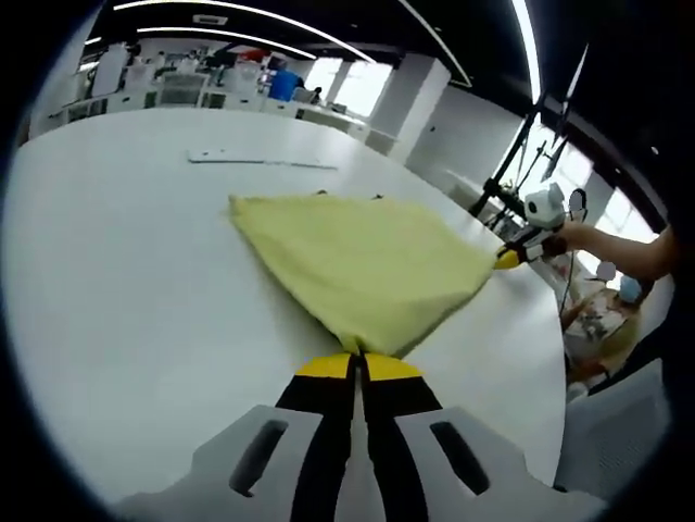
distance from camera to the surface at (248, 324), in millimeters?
124 mm.
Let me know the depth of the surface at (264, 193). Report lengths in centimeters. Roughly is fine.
It's 25 cm away.
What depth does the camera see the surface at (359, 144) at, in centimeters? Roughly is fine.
It's 89 cm away.
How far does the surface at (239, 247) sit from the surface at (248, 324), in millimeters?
About 73 mm apart.
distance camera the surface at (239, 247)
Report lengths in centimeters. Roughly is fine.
That's 17 cm.
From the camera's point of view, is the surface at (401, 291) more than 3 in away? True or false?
True.
